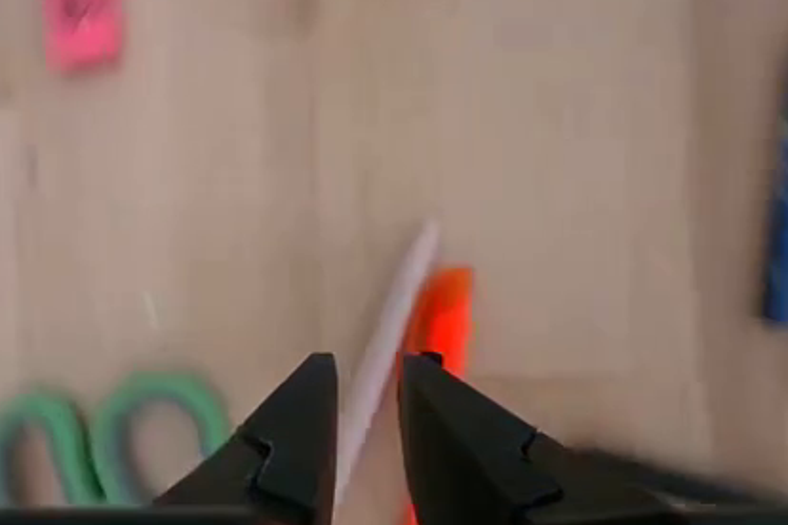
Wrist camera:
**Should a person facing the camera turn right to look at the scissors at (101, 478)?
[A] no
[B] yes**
B

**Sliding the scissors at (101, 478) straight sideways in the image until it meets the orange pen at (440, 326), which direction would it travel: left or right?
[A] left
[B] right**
B

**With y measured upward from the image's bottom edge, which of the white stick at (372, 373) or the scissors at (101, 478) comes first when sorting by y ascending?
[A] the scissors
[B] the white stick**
A

